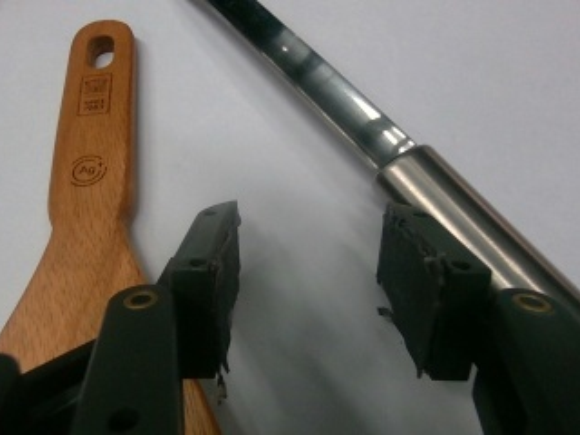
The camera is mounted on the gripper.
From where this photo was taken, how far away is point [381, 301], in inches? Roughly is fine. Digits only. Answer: 4
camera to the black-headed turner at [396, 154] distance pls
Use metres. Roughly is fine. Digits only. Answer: 0.12
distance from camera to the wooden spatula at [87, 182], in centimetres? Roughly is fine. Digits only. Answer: 12
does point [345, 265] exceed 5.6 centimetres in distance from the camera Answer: Yes.
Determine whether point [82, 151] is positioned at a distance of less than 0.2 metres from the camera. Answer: Yes.
